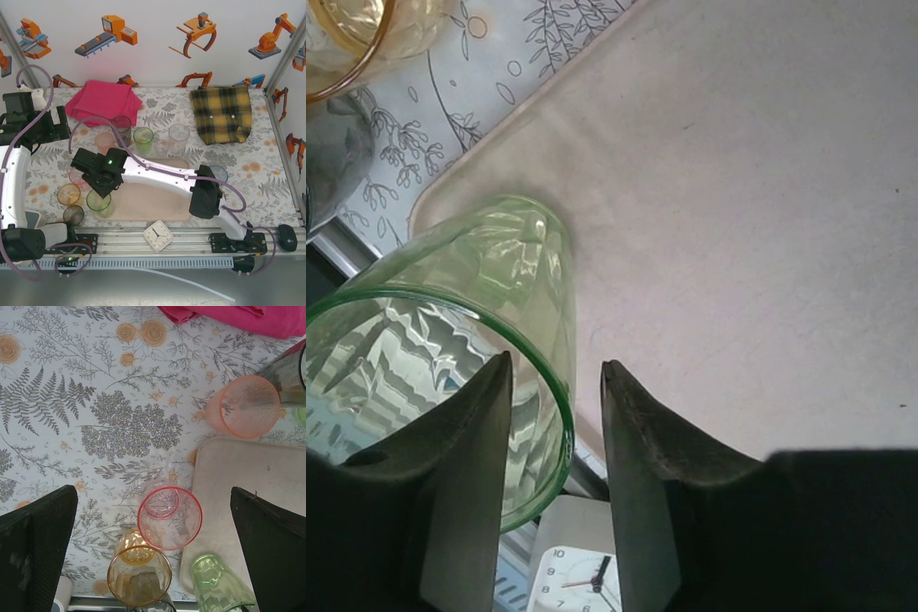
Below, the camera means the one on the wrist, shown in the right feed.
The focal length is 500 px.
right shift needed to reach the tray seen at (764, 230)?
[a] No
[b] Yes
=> [b]
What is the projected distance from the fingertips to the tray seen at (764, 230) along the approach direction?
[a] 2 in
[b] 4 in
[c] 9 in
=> [b]
